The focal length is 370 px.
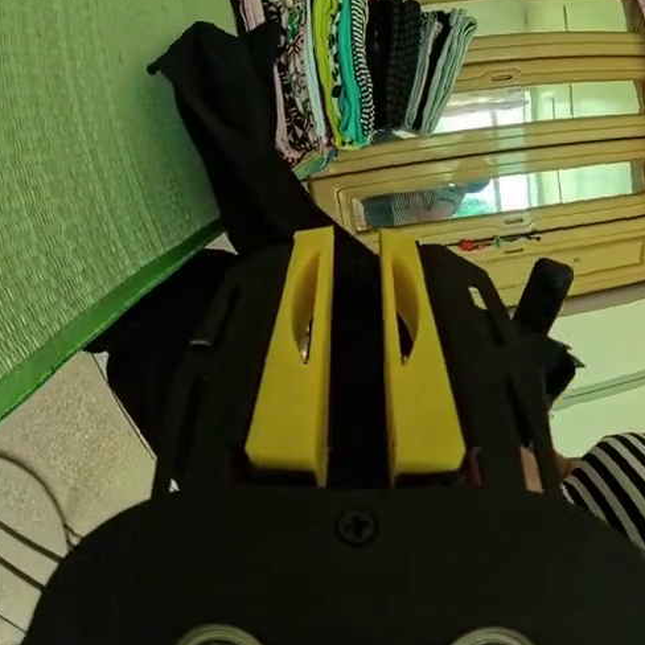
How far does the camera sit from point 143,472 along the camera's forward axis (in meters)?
1.388

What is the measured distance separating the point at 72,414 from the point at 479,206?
224.7 cm

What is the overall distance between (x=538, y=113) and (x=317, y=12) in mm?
1624

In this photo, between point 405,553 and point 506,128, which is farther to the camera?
point 506,128

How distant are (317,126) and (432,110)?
2.540 feet

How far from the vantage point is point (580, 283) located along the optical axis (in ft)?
6.873

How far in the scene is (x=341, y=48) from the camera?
0.761 m

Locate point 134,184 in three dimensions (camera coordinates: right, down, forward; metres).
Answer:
(-0.230, -0.155, 0.394)

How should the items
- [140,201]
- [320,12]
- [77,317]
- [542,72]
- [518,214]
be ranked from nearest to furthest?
[77,317] → [140,201] → [320,12] → [542,72] → [518,214]

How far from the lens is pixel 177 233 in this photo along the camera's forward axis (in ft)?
1.571

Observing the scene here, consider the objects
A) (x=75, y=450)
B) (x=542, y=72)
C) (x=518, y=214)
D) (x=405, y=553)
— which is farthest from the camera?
(x=518, y=214)

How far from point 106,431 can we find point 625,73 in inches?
123.36

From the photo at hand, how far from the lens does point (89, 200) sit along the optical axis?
0.327 m

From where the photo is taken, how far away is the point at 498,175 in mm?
1889

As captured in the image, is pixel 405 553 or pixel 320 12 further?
pixel 320 12

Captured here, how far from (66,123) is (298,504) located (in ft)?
1.322

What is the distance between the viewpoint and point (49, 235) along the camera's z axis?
0.283 m

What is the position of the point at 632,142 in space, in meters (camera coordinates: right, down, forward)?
(1.903, -1.014, 1.579)

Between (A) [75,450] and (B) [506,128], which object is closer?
(A) [75,450]

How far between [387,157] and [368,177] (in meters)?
0.170

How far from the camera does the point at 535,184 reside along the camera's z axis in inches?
73.67

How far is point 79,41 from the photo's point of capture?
0.275 metres

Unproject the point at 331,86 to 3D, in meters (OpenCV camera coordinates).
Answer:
(0.014, -0.583, 0.803)
